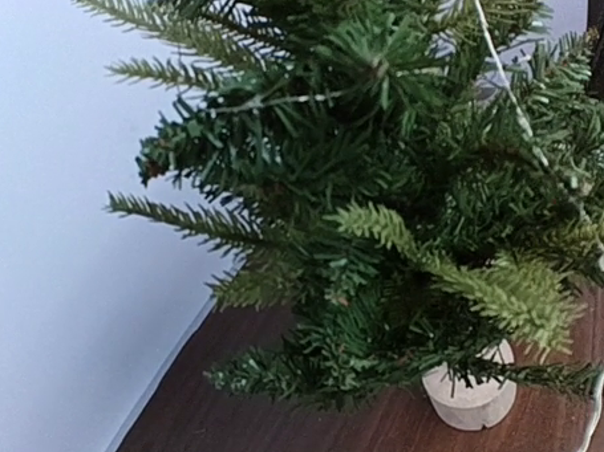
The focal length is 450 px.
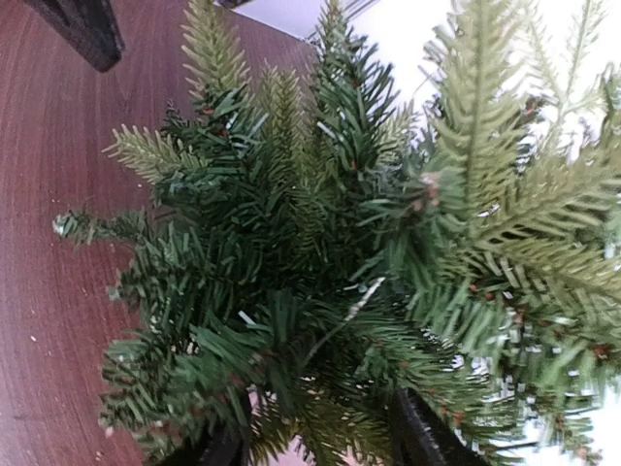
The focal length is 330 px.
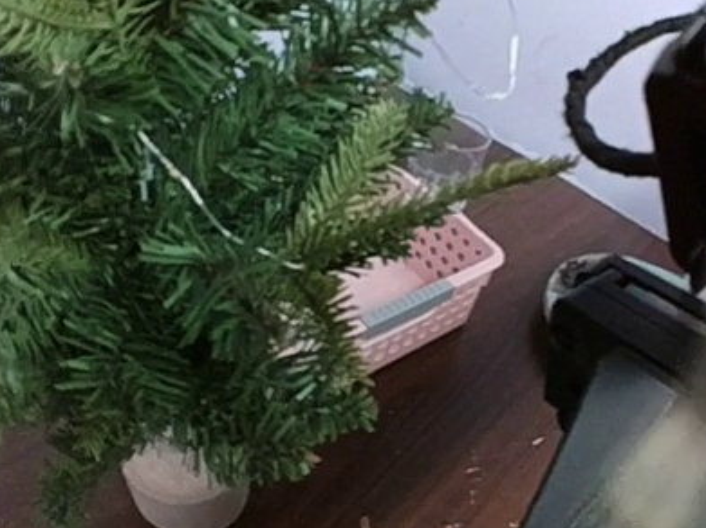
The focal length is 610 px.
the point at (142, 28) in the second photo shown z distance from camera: 36.3 centimetres
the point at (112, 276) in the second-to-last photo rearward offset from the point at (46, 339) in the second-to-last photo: 6.5 centimetres
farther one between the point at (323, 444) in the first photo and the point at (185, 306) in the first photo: the point at (185, 306) in the first photo
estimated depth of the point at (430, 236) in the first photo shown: 17.1 centimetres
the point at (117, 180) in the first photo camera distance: 51.3 centimetres
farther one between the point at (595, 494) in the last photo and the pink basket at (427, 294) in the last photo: the pink basket at (427, 294) in the last photo
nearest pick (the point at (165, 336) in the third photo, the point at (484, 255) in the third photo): the point at (165, 336) in the third photo
